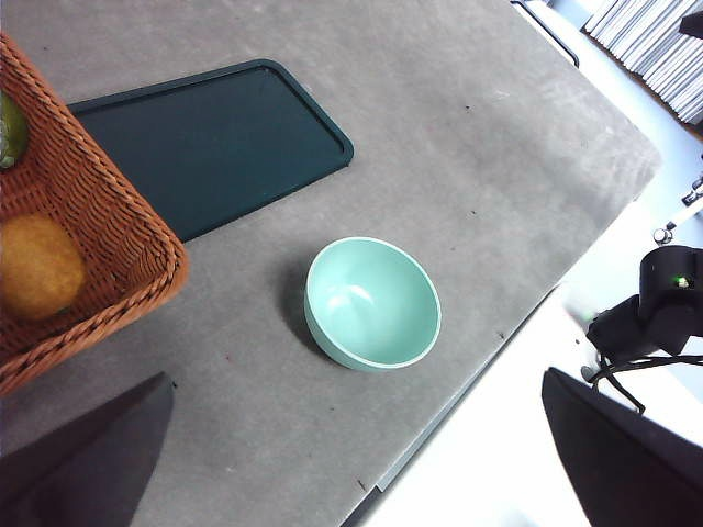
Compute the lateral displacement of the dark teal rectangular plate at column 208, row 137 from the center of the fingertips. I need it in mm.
left: 150 mm
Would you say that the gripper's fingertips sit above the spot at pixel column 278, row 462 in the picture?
yes
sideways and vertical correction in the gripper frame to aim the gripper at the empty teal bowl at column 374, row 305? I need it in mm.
right: 12 mm, down: 128 mm
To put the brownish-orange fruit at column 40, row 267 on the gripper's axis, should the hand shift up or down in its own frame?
down
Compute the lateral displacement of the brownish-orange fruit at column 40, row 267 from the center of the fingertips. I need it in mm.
left: 202 mm
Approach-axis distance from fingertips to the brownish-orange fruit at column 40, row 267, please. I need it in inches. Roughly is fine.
around 7 in
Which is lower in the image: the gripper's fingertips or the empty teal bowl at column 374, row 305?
the gripper's fingertips
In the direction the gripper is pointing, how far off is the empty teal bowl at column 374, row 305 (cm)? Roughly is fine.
around 32 cm
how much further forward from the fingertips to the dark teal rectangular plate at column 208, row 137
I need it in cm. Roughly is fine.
around 40 cm
